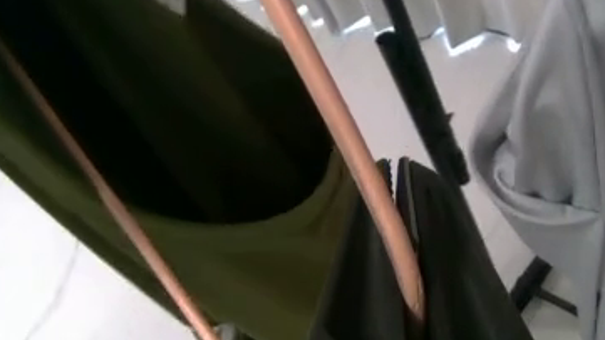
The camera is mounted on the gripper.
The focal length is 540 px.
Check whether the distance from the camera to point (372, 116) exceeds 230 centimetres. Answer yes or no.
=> no
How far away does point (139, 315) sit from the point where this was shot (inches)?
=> Estimated at 63.4 inches.
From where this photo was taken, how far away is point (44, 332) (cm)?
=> Looks like 172.8 centimetres.
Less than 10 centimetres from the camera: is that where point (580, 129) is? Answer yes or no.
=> no
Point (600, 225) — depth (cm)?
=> Roughly 26.4 centimetres.
